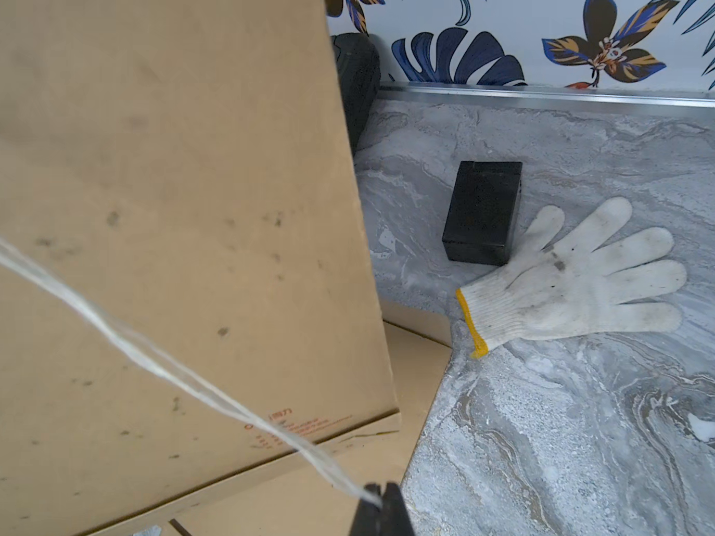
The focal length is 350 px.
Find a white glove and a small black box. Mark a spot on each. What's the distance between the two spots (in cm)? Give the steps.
White glove: pixel (560, 291), depth ≈ 36.4 cm
Small black box: pixel (487, 185), depth ≈ 39.1 cm
Offset across the image ≈ 13.1 cm
Depth offset = 39.1 - 36.4 = 2.7 cm
Total distance = √(offset across the image² + depth offset²) = √(13.1² + 2.7²) = 13.4 cm
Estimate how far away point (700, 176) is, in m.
0.365
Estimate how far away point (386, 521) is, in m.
0.077
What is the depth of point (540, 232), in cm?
39.6
